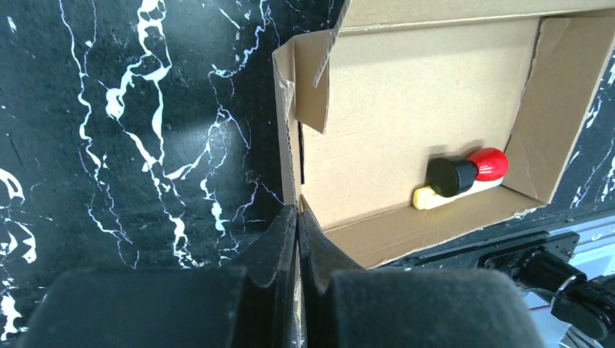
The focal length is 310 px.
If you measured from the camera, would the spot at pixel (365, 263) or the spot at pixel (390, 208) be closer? The spot at pixel (365, 263)
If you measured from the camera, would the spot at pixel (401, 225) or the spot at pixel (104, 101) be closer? The spot at pixel (104, 101)
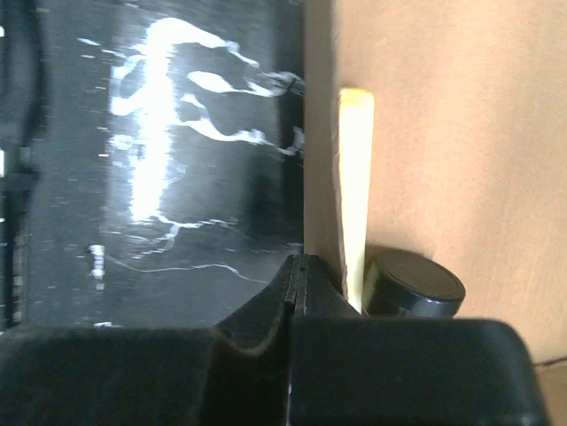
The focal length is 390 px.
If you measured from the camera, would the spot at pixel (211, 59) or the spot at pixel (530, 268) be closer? The spot at pixel (211, 59)
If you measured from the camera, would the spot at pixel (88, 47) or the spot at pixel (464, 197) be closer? The spot at pixel (88, 47)
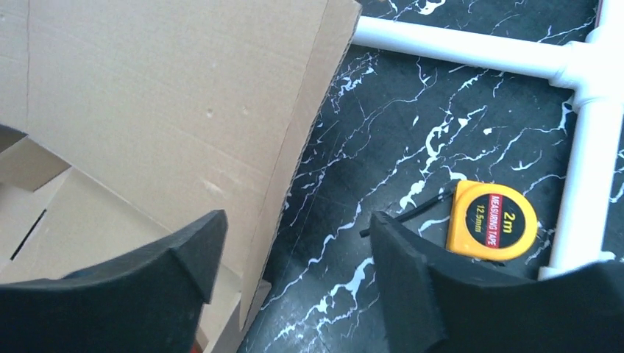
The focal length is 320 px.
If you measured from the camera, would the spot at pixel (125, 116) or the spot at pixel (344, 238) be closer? The spot at pixel (125, 116)
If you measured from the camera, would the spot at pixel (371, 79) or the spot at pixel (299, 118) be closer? The spot at pixel (299, 118)
